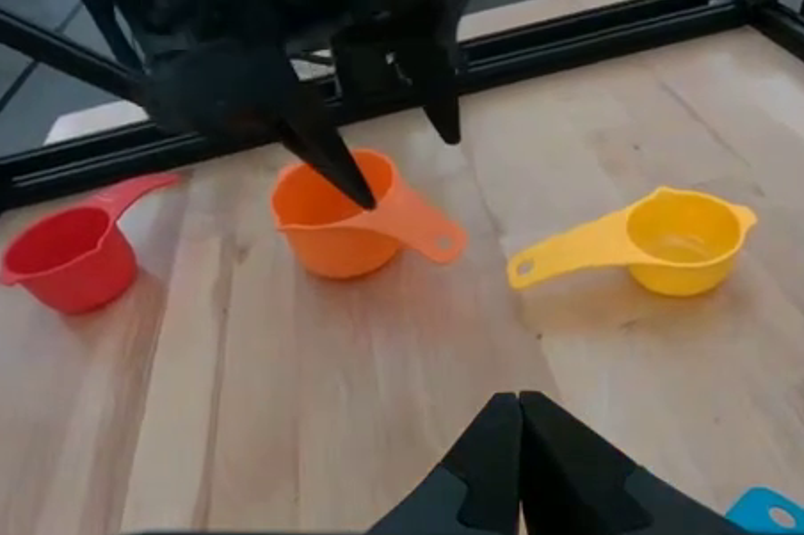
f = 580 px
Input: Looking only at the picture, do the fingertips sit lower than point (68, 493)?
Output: No.
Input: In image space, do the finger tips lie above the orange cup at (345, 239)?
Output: No.
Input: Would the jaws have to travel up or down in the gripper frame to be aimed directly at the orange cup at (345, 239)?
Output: In the gripper's frame, pointing straight at the orange cup at (345, 239) requires the gripper to move down.
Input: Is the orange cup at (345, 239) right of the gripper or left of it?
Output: To center on the orange cup at (345, 239), the arm must translate left.
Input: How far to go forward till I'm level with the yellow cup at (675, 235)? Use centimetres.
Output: In the gripper's forward direction, the gap from the tips to the yellow cup at (675, 235) measures 24.9 centimetres.
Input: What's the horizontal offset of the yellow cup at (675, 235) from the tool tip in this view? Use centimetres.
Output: The horizontal offset in the image from the tool tip to the yellow cup at (675, 235) is 12.1 centimetres right.
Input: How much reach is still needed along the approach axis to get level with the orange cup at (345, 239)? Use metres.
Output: Ignoring sideways offset, the orange cup at (345, 239) is ahead of the fingertips along the tool axis by 0.246 metres.
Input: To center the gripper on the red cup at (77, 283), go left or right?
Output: The red cup at (77, 283) lies to the gripper's left.
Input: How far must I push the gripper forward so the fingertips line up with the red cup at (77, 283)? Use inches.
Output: The gripper's remaining advance to be level with the red cup at (77, 283) is 10.5 inches.
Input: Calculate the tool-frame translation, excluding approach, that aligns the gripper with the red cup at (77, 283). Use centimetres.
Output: To center the red cup at (77, 283) on the tool axis, the gripper moves 26.5 centimetres left and 5.7 centimetres down.
